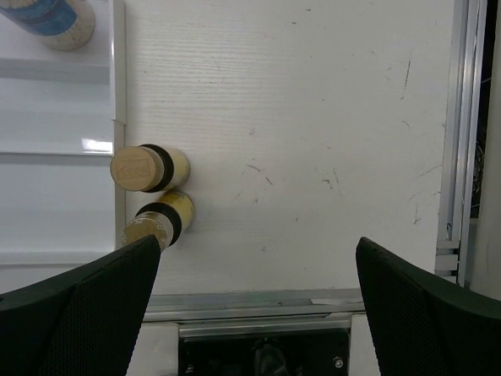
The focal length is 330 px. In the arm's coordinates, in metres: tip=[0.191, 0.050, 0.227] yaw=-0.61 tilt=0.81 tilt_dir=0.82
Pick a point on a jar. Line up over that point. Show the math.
Jar: at (62, 23)
Going straight down, the gripper lands at: (236, 204)
Error right in the image ≈ -0.146 m
Error up in the image ≈ 0.155 m
Image right, in the arm's axes = (cos(yaw), sin(yaw)) = (cos(-0.61), sin(-0.61)) = (0.820, -0.573)
Image up, in the arm's axes = (-sin(yaw), cos(yaw)) = (0.573, 0.820)
Move = error right × image right + error up × image up = -0.146 × (0.820, -0.573) + 0.155 × (0.573, 0.820) = (-0.031, 0.211) m
Target = tip + move = (0.191, 0.050) + (-0.031, 0.211) = (0.160, 0.261) m
Distance to move = √((-0.031)² + 0.211²) = 0.213 m
Lined up before the move (within 0.02 m)? 0.213 ≥ 0.02, so no
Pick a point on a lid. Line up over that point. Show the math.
Lid: at (136, 165)
Going straight down, the gripper lands at: (236, 204)
Error right in the image ≈ -0.067 m
Error up in the image ≈ 0.037 m
Image right, in the arm's axes = (cos(yaw), sin(yaw)) = (cos(-0.61), sin(-0.61)) = (0.820, -0.573)
Image up, in the arm's axes = (-sin(yaw), cos(yaw)) = (0.573, 0.820)
Move = error right × image right + error up × image up = -0.067 × (0.820, -0.573) + 0.037 × (0.573, 0.820) = (-0.034, 0.069) m
Target = tip + move = (0.191, 0.050) + (-0.034, 0.069) = (0.157, 0.119) m
Distance to move = √((-0.034)² + 0.069²) = 0.077 m
Lined up before the move (within 0.02 m)? 0.077 ≥ 0.02, so no
